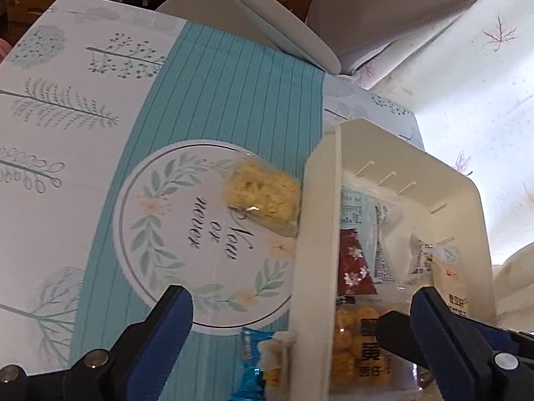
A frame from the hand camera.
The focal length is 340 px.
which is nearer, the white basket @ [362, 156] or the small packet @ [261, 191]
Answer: the small packet
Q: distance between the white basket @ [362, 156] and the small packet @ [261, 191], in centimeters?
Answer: approximately 15.0 cm
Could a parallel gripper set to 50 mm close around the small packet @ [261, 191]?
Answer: no
